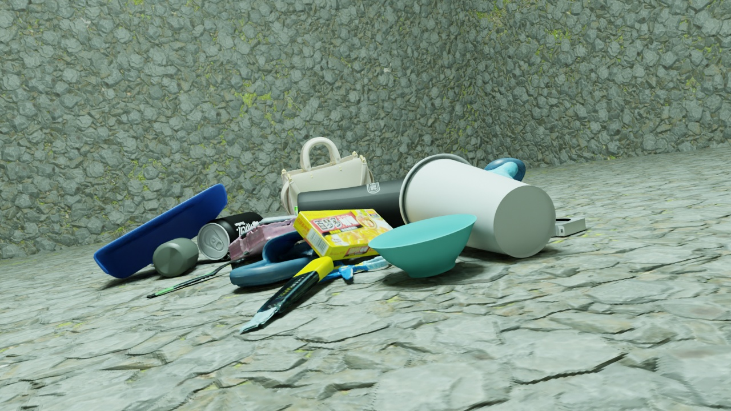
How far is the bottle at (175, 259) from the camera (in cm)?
91.6
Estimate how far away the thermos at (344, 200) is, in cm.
90.8
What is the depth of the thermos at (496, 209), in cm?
67.8
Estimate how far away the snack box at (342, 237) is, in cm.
72.5
